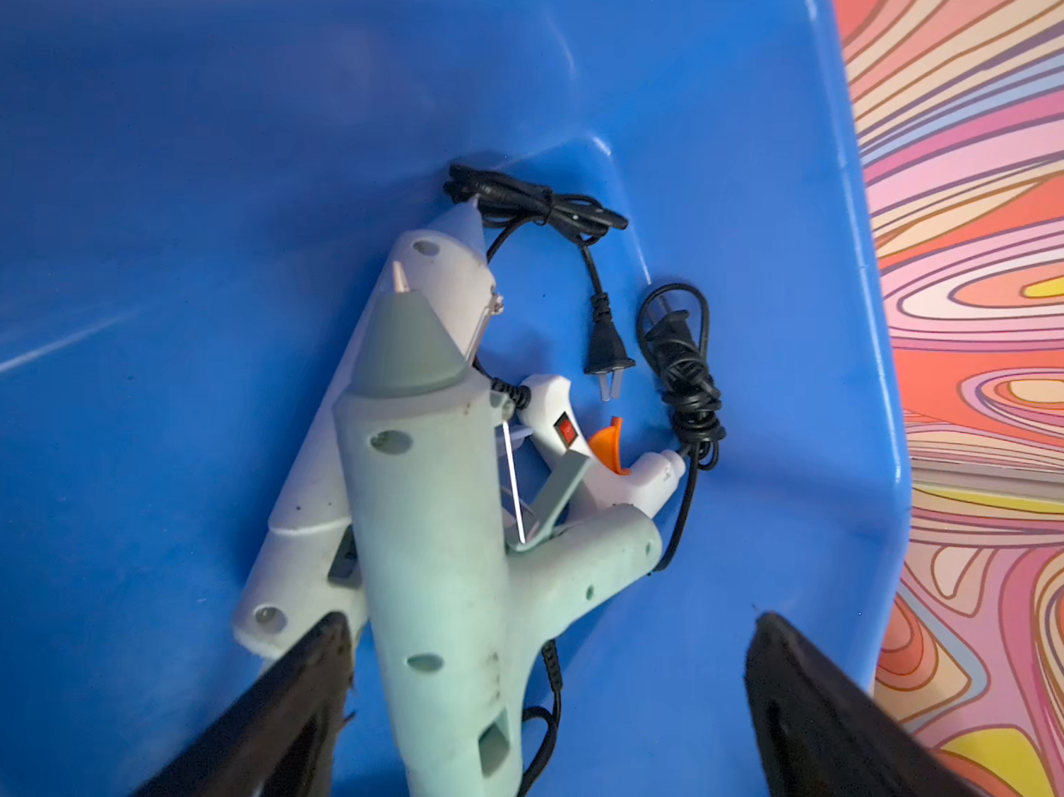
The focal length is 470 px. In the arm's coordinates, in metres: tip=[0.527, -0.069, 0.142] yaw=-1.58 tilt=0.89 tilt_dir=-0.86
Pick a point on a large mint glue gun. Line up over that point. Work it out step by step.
Large mint glue gun: pixel (432, 542)
Going straight down, the gripper lands at: (447, 586)
Offset right in the picture ≈ -0.005 m
Offset up in the picture ≈ 0.012 m
Picture right, in the arm's axes = (cos(yaw), sin(yaw)) = (cos(-1.58), sin(-1.58)) = (-0.009, -1.000)
Picture up, in the arm's axes = (-sin(yaw), cos(yaw)) = (1.000, -0.009)
Move = offset right × picture right + offset up × picture up = -0.005 × (-0.009, -1.000) + 0.012 × (1.000, -0.009) = (0.012, 0.005) m
Target = tip + move = (0.527, -0.069) + (0.012, 0.005) = (0.539, -0.064) m
Length of the move = √(0.012² + 0.005²) = 0.013 m
Lined up to begin with (within 0.02 m)? 0.013 < 0.02, so yes
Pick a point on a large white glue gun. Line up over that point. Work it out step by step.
Large white glue gun: pixel (307, 499)
Going straight down, the gripper lands at: (447, 586)
Offset right in the picture ≈ -0.020 m
Offset up in the picture ≈ 0.018 m
Picture right, in the arm's axes = (cos(yaw), sin(yaw)) = (cos(-1.58), sin(-1.58)) = (-0.009, -1.000)
Picture up, in the arm's axes = (-sin(yaw), cos(yaw)) = (1.000, -0.009)
Move = offset right × picture right + offset up × picture up = -0.020 × (-0.009, -1.000) + 0.018 × (1.000, -0.009) = (0.018, 0.020) m
Target = tip + move = (0.527, -0.069) + (0.018, 0.020) = (0.545, -0.049) m
Length of the move = √(0.018² + 0.020²) = 0.027 m
Lined up to begin with (within 0.02 m)? 0.027 ≥ 0.02, so no
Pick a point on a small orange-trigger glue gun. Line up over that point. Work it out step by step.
Small orange-trigger glue gun: pixel (557, 424)
Going straight down, the gripper lands at: (447, 586)
Offset right in the picture ≈ 0.095 m
Offset up in the picture ≈ 0.036 m
Picture right, in the arm's axes = (cos(yaw), sin(yaw)) = (cos(-1.58), sin(-1.58)) = (-0.009, -1.000)
Picture up, in the arm's axes = (-sin(yaw), cos(yaw)) = (1.000, -0.009)
Move = offset right × picture right + offset up × picture up = 0.095 × (-0.009, -1.000) + 0.036 × (1.000, -0.009) = (0.035, -0.095) m
Target = tip + move = (0.527, -0.069) + (0.035, -0.095) = (0.562, -0.164) m
Length of the move = √(0.035² + (-0.095)²) = 0.101 m
Lined up to begin with (within 0.02 m)? 0.101 ≥ 0.02, so no
